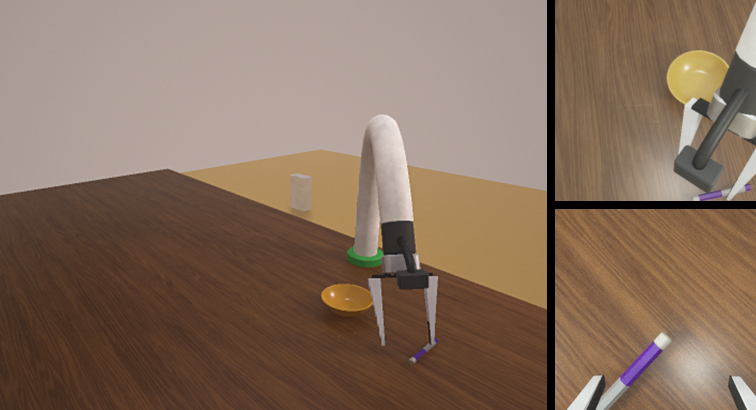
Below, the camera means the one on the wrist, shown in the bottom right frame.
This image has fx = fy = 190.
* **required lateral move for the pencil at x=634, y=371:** Left
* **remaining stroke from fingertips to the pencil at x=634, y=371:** 11mm
